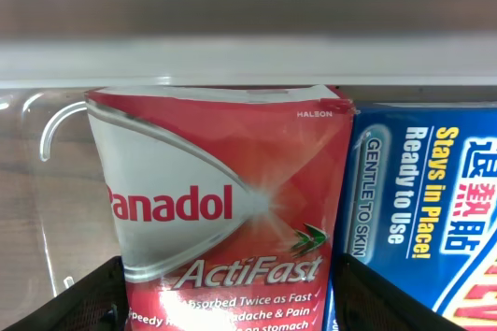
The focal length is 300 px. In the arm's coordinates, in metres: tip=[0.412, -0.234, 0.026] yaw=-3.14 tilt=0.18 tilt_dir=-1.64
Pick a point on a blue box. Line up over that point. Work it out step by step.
Blue box: pixel (430, 227)
Spot straight below the gripper: (222, 270)
Offset right in the image ≈ 0.063 m
Offset up in the image ≈ 0.016 m
Image right, in the arm's axes = (cos(yaw), sin(yaw)) = (cos(-3.14), sin(-3.14)) = (-1.000, -0.002)
Image up, in the arm's axes = (-sin(yaw), cos(yaw)) = (0.002, -1.000)
Move = offset right × image right + offset up × image up = 0.063 × (-1.000, -0.002) + 0.016 × (0.002, -1.000) = (-0.063, -0.016) m
Goal = tip + move = (0.412, -0.234) + (-0.063, -0.016) = (0.349, -0.250) m
Length of the move = √((-0.063)² + (-0.016)²) = 0.065 m
Lined up to begin with (within 0.02 m)? 0.065 ≥ 0.02, so no
